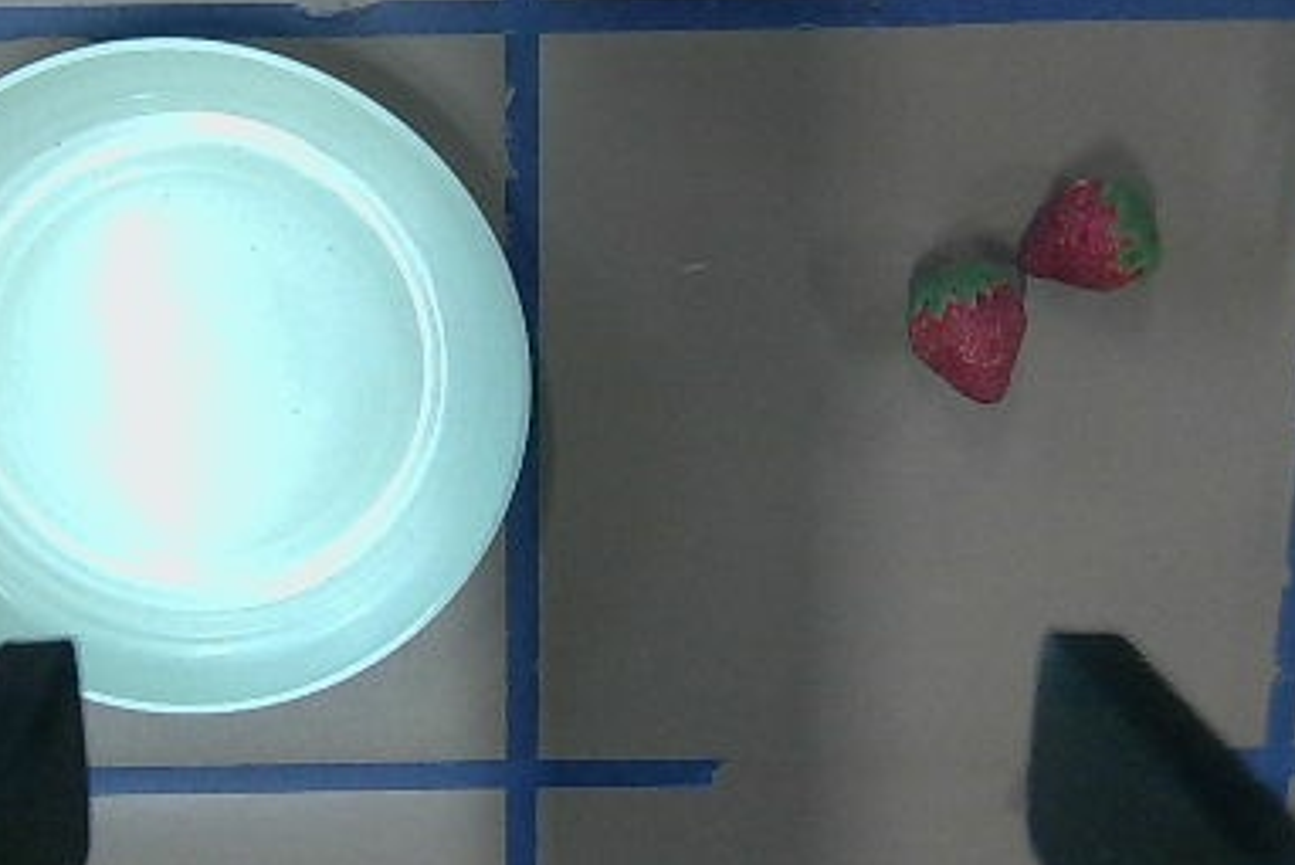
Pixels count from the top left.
**Question:** check: width of the strawberry at <967, 303> < 0.6 inches?
**Answer:** no

